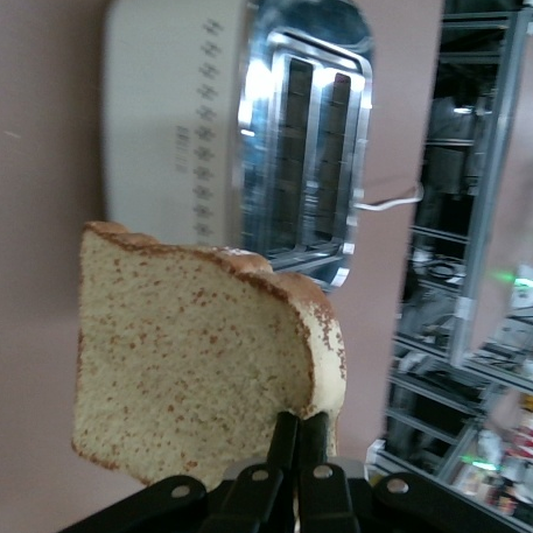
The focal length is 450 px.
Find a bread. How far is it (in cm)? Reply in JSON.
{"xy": [203, 344], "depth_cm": 16.9}
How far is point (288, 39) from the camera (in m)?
0.292
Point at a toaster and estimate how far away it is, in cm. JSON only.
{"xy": [237, 89], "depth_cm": 28.0}
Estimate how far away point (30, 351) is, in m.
0.381
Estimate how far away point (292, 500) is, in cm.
12.8
